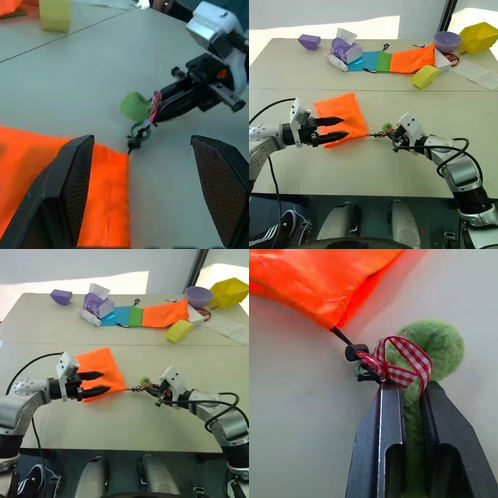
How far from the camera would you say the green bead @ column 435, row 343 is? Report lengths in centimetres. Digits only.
8.6
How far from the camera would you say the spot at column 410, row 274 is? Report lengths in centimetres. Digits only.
15.8
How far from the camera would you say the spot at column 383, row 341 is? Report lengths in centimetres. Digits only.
9.1
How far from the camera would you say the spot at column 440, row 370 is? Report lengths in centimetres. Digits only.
8.5
